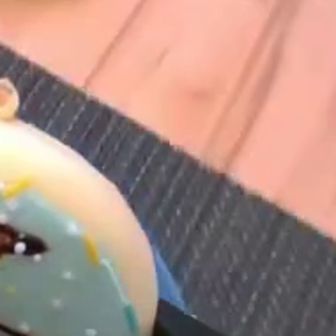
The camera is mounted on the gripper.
Measured from the camera, the closer of the surface at (39,202) and the surface at (294,255) is the surface at (39,202).
Seen from the camera, of the surface at (333,262) and the surface at (317,24) the further one is the surface at (317,24).
The camera is separated from the surface at (223,291) by 23.6 centimetres.
The distance from the camera to the surface at (257,78) is 28.6 centimetres.
From the viewpoint of this photo, the surface at (273,140) is 27.5 centimetres away.
The surface at (257,78) and the surface at (294,255) are 8.4 centimetres apart.
